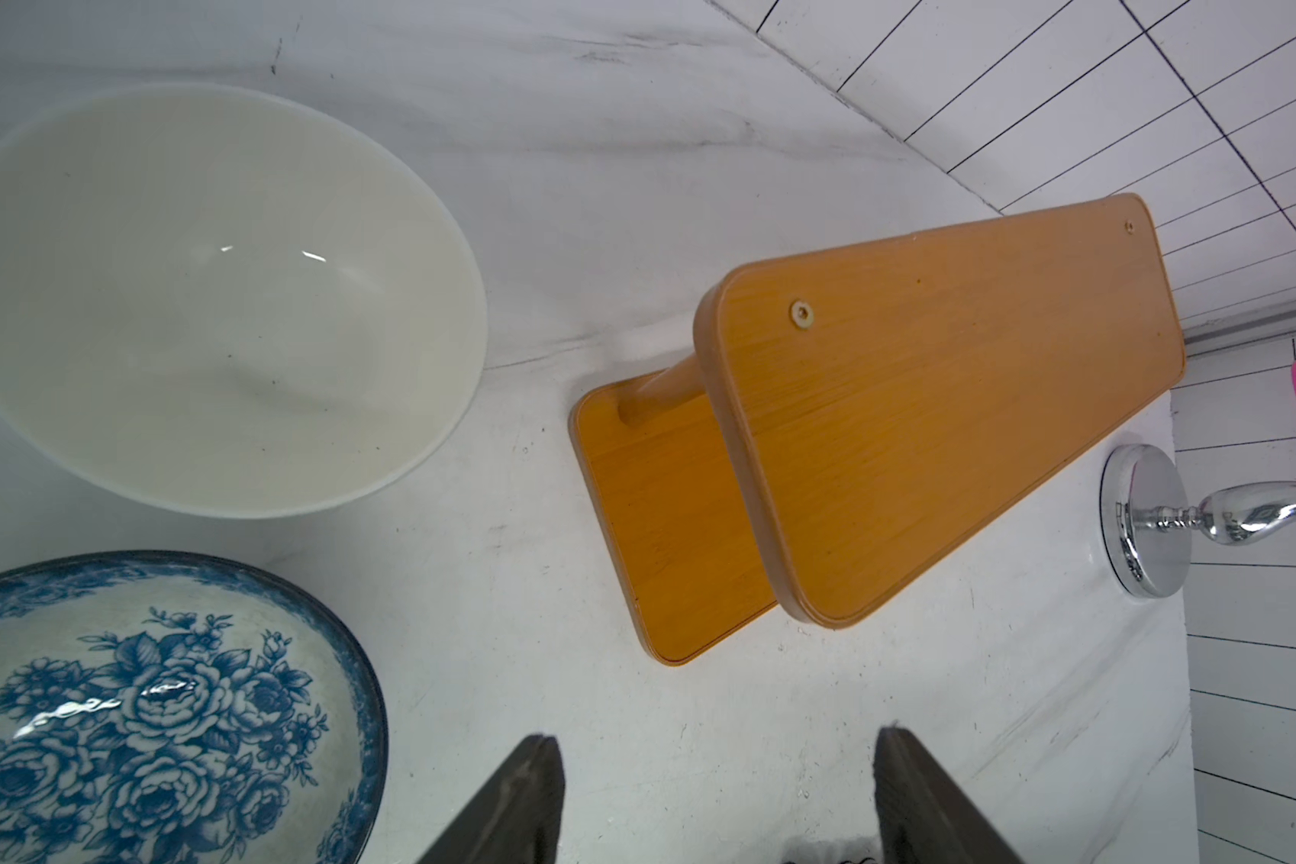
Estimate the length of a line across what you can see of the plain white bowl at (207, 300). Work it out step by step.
True size ~ 11.5 cm
Edge pixels: (216, 86), (216, 517)
Size in the image = 517 - 86 = 431 px
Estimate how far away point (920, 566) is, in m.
0.15
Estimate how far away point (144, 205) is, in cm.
15.8
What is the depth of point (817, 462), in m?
0.14
